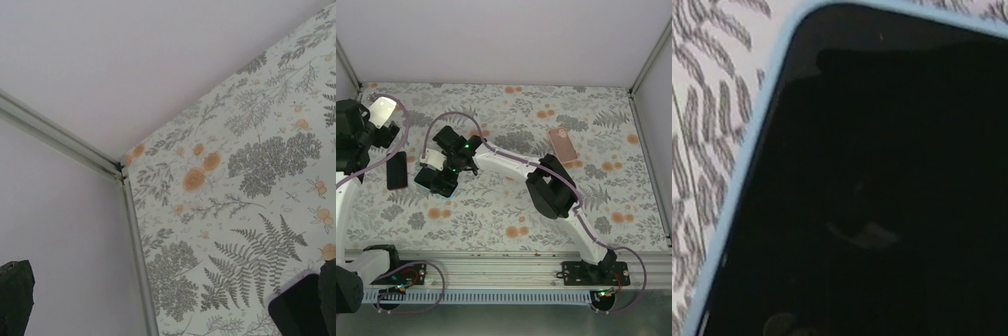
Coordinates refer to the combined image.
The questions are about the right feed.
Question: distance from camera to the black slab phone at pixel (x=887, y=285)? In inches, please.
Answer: Looks like 5 in.

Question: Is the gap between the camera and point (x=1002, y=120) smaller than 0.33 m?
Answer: yes

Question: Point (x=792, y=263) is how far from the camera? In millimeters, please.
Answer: 135 mm.

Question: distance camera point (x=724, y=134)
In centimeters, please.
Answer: I'd estimate 15 cm.

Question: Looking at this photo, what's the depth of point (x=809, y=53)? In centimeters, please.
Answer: 14 cm from the camera.

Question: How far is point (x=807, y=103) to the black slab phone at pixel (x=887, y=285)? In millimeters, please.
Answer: They're about 43 mm apart.

